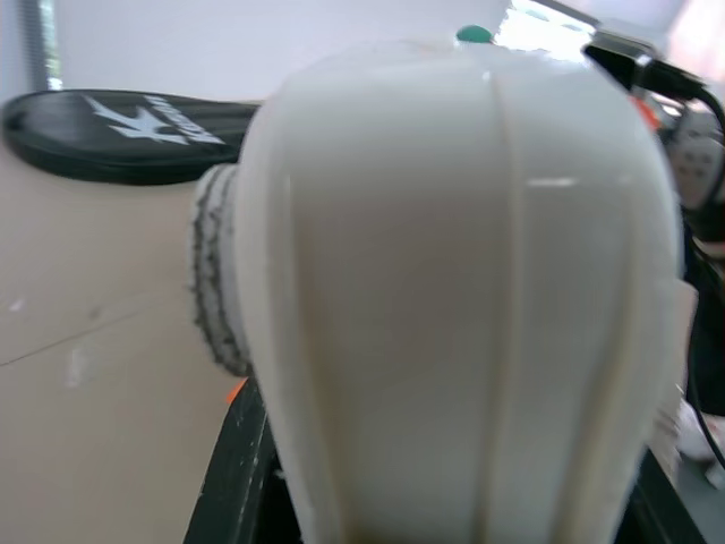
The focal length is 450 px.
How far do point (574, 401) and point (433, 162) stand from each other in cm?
3.8

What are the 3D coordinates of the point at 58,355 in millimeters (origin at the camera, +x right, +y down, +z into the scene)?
(-211, 57, 306)

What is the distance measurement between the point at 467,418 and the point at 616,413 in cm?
2.1

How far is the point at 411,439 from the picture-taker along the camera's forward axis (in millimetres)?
63

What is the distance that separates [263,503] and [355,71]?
2.63 inches

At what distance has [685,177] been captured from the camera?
31.4 cm

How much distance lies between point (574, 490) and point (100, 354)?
33.4 cm

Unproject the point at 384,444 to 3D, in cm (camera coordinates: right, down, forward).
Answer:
(0.3, 2.4, 6.3)

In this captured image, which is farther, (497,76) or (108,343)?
(108,343)

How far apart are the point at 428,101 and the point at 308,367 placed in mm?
40

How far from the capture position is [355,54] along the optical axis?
77 mm

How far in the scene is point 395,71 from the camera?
0.219 feet

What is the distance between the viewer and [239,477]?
68 millimetres

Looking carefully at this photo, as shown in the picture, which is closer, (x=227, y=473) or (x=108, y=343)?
(x=227, y=473)

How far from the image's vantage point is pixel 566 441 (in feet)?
0.20

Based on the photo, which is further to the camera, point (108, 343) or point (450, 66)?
point (108, 343)

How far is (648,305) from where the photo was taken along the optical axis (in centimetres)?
5.8

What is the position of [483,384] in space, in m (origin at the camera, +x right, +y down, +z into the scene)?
(0.016, 0.015, 0.061)

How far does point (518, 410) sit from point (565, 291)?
1.8cm

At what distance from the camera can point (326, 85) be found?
0.07 metres

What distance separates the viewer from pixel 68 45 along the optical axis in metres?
0.73
